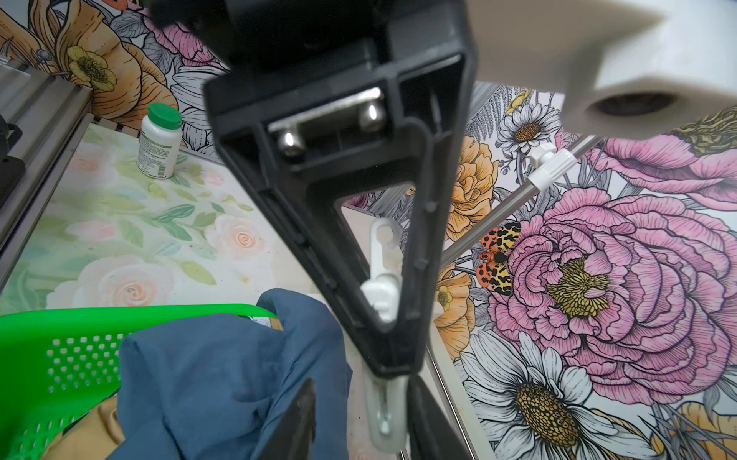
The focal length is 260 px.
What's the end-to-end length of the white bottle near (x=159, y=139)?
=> Somewhere around 10.9 cm.
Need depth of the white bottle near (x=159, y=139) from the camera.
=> Roughly 38.1 cm.
